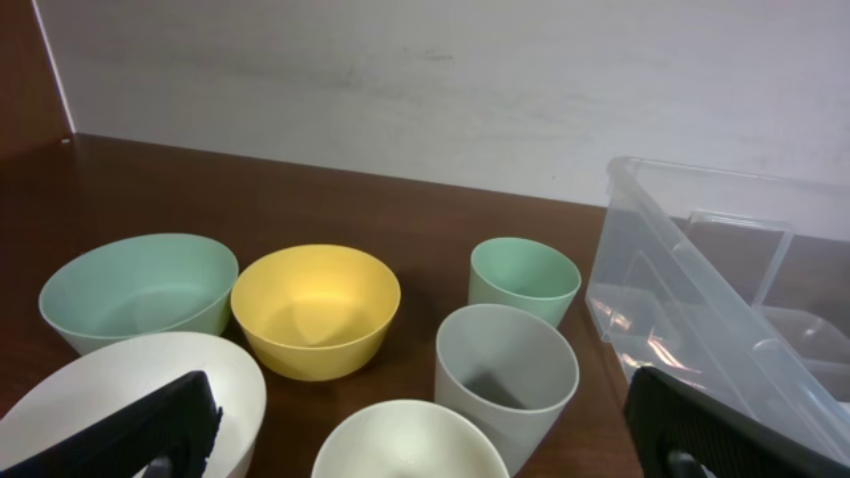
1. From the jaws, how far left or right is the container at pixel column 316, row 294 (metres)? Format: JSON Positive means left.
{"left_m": 0.094}
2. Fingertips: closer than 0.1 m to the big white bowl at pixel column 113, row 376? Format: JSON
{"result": false}
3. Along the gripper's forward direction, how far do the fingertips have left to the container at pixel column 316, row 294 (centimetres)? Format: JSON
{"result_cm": 24.0}
